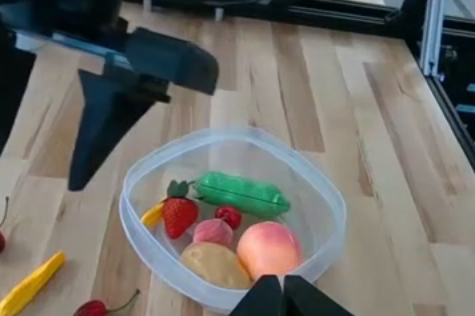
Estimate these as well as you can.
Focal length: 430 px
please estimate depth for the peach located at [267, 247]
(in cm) The camera is 33.8 centimetres from the peach located at [267, 247].
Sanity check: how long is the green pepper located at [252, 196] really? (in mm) Roughly 89 millimetres at its longest.
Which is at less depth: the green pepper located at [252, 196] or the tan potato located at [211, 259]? It looks like the tan potato is nearer.
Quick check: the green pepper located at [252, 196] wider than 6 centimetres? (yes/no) No.
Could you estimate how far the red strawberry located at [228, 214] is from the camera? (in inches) Somewhere near 14.9 inches.
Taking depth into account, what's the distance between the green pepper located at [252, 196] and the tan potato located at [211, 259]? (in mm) I'd say 84 millimetres.
